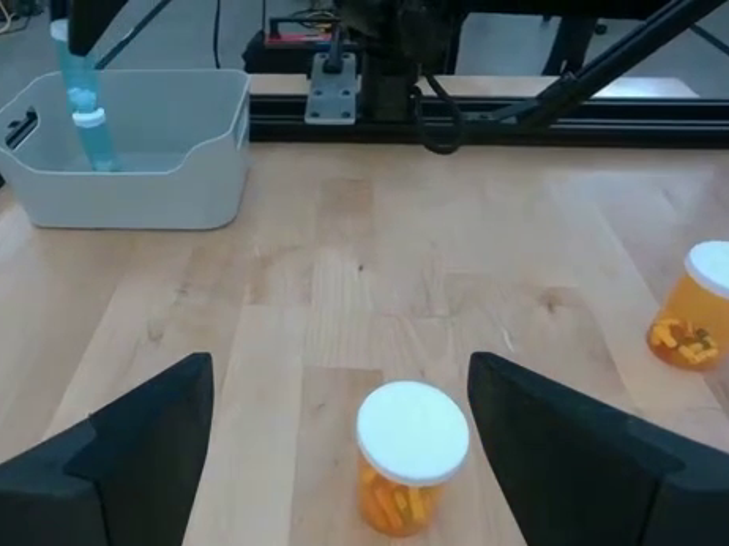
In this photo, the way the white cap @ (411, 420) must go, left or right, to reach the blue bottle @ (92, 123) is left.
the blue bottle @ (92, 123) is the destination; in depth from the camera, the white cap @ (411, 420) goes farther
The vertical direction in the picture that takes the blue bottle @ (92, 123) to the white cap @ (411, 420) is down.
